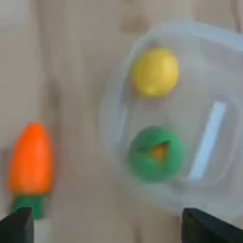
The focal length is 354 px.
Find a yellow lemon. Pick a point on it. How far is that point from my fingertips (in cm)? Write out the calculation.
Where the fingertips would meet: at (117, 224), depth ≈ 10.9 cm
Yellow lemon: at (156, 69), depth ≈ 32.2 cm
Forward = object depth − fingertip depth = 32.2 − 10.9 = 21.3 cm
Right of the fingertips ≈ 5.6 cm
Down from the fingertips ≈ -10.5 cm
Distance = √(forward² + right² + down²) = √(21.3² + 5.6² + (-10.5)²) = 24.4 cm
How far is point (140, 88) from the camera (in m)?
0.326
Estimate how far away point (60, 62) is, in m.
0.367
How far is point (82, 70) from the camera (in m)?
0.366
